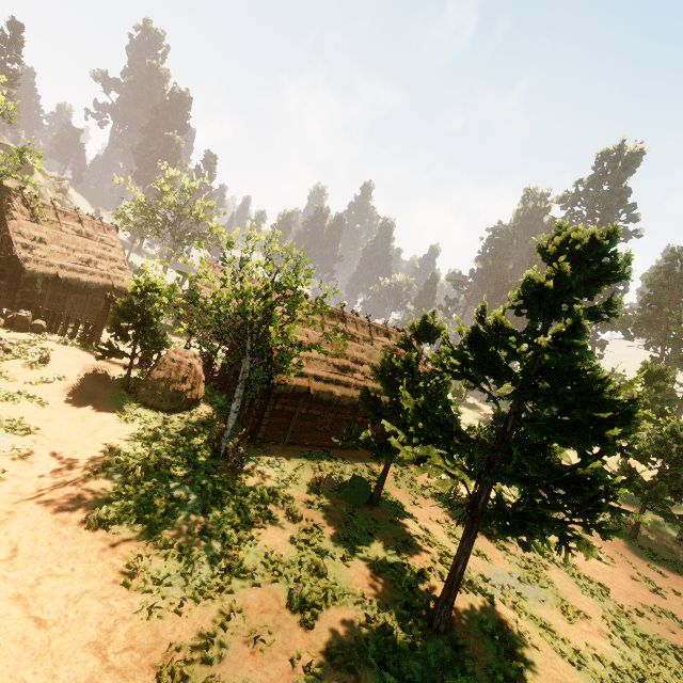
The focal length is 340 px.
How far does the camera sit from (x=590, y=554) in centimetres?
577

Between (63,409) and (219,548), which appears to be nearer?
(219,548)

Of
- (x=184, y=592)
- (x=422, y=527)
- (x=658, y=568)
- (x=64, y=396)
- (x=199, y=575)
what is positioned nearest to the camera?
(x=184, y=592)

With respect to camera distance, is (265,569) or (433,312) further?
(433,312)

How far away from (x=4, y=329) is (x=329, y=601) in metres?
23.4

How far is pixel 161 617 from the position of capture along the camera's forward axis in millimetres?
7957

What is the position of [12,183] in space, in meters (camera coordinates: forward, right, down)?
(51.28, -49.44, -23.80)

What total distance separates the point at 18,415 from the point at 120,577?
9175mm

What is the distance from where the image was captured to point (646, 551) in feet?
73.9

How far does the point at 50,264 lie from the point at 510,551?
32.5m

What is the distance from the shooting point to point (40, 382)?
16406 mm

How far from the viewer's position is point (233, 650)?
7699mm

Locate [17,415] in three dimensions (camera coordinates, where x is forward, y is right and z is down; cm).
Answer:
(1340, -1271, 291)

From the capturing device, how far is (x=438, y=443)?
28.2 feet

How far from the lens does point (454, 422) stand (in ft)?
29.9

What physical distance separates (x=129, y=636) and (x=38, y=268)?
24.1 metres

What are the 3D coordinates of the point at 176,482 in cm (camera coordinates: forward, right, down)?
(1277, -617, 529)

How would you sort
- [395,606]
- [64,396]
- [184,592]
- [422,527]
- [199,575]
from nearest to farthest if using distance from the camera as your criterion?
[184,592]
[199,575]
[395,606]
[422,527]
[64,396]

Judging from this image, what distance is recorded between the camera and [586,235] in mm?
8070

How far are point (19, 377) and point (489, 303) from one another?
74246mm

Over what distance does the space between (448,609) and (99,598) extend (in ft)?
28.8

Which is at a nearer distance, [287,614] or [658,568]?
[287,614]

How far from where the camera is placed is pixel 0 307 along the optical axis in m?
22.2
